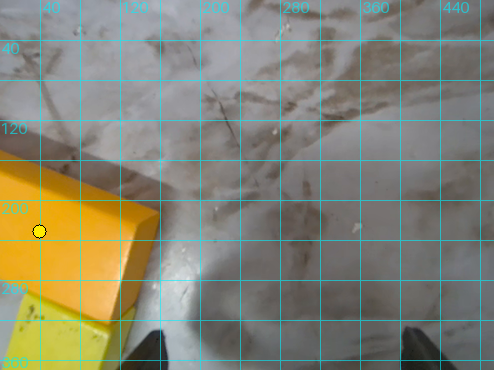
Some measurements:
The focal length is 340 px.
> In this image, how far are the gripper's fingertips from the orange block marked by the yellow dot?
3.0 inches
